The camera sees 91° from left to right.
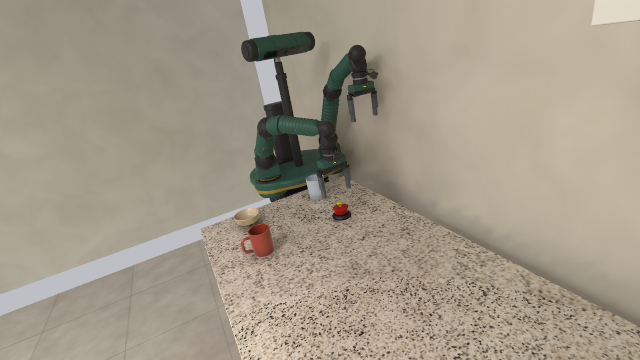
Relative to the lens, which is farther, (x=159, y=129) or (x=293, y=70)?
(x=159, y=129)

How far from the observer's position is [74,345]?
7.072ft

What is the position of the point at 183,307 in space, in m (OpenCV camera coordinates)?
(-1.006, 0.940, 2.320)

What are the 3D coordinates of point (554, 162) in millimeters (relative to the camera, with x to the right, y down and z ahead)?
(659, -49, 885)

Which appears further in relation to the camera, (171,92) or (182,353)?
(171,92)

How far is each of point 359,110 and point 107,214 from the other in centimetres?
280.8

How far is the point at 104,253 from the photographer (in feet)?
10.479

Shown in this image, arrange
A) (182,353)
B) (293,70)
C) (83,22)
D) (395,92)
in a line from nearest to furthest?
(395,92), (182,353), (293,70), (83,22)

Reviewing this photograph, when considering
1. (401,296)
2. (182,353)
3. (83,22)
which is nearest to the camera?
(401,296)

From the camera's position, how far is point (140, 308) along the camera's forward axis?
2.390 meters

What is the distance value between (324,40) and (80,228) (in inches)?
115.68

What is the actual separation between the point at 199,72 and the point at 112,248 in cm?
199.6

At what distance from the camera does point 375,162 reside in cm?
170.2

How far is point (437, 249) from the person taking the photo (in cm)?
101.7

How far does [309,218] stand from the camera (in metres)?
1.343

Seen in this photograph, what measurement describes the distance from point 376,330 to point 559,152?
690 millimetres

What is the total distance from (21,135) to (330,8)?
9.241 feet

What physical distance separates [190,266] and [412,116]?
235.9 centimetres

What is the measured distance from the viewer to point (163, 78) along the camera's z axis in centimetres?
300.7

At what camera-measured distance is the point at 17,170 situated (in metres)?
2.704

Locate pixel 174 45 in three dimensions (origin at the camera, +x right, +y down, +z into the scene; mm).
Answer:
(-1374, -1270, 2974)

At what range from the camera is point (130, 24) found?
2780 millimetres

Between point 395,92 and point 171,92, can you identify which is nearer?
point 395,92
